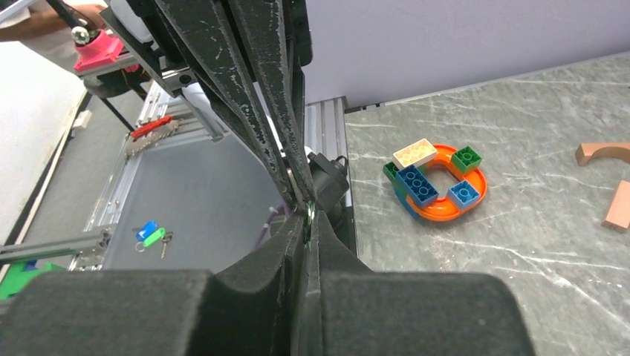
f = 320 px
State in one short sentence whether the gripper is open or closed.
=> The gripper looks closed.
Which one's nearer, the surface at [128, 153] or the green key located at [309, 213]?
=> the green key located at [309, 213]
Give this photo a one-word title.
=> Workbench
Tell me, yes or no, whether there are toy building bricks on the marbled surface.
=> Yes, there are.
